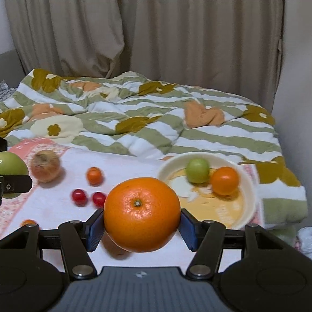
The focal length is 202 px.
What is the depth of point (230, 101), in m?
1.085
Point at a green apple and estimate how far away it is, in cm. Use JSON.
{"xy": [6, 167], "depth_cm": 17.3}
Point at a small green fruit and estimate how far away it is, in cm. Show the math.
Position in the image: (197, 170)
Endpoints: (184, 171), (210, 170)
Apparent size = √((210 - 184)² + (171 - 170)²) = 26 px
True size ≈ 5.0 cm
Depth = focal length · true size / apparent size = 202 · 5.0 / 26 = 38.8 cm
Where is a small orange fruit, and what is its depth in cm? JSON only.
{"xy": [224, 180], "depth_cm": 34.7}
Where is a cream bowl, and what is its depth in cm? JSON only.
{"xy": [248, 211], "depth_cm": 31.7}
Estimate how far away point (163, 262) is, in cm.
28.6
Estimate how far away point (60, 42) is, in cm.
126.4
